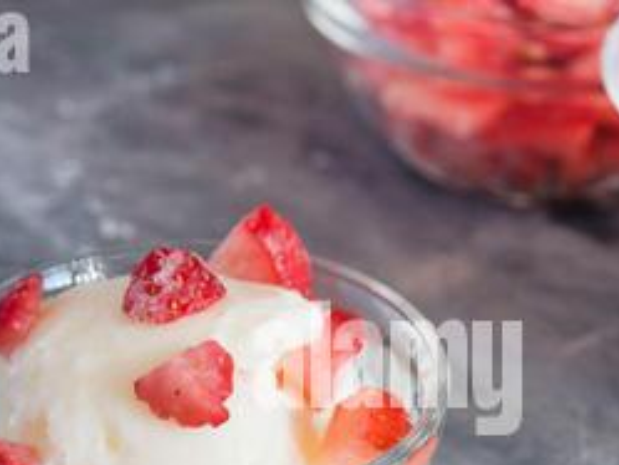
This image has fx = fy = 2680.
From the viewpoint of this photo, the scoop of ice cream is 51.7 centimetres away.
The camera depth at the spot at pixel (486, 284) is 68.6 centimetres.
Measured from the camera, the farther of the spot at pixel (458, 55) and the spot at pixel (299, 391) is the spot at pixel (458, 55).
By my estimate, the spot at pixel (93, 319) is 54.1 centimetres from the camera.
The distance of the scoop of ice cream at (125, 431) from the spot at pixel (458, 55) is about 20.8 centimetres.
